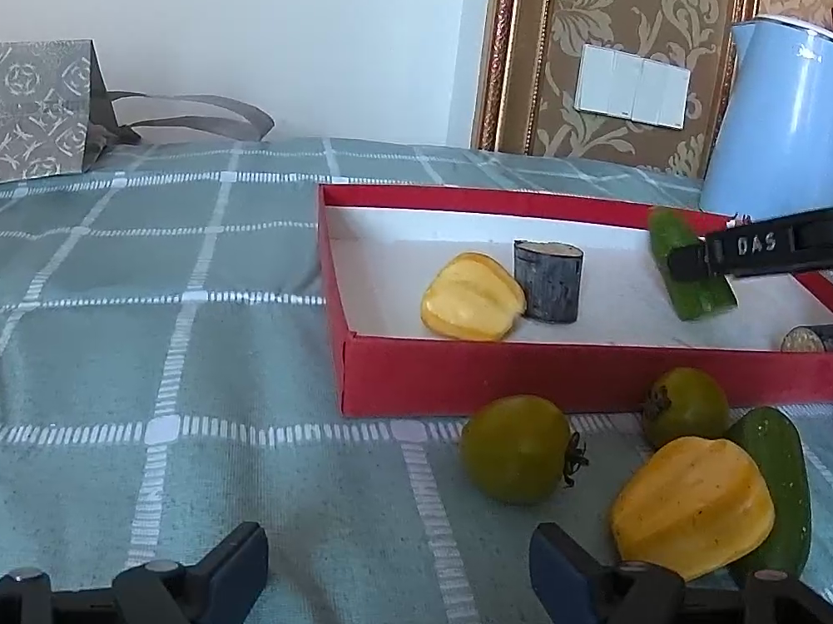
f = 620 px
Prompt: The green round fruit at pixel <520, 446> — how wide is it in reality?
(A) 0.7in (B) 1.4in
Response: B

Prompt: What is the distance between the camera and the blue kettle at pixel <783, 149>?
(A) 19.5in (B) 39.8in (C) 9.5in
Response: A

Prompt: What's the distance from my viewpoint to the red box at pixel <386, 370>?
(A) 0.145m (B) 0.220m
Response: B

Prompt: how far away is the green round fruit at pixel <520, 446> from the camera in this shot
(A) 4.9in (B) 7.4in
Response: B

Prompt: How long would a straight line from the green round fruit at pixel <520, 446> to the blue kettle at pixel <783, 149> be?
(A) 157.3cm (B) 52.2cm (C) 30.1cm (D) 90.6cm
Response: B

